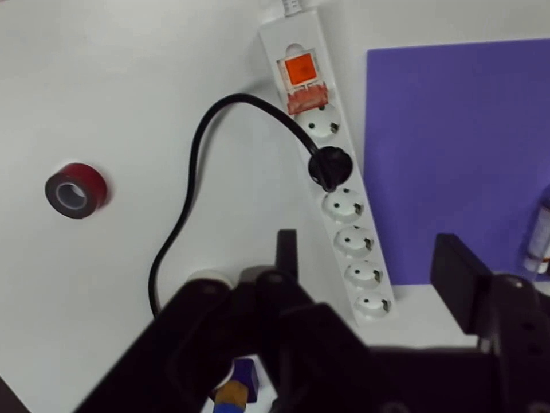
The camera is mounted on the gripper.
From the camera, which is not to the right of the other, the black plug or the red tape roll? Answer: the red tape roll
If the red tape roll drifted to the right in the image and the black plug didn't move, would the two get closer horizontally? Answer: yes
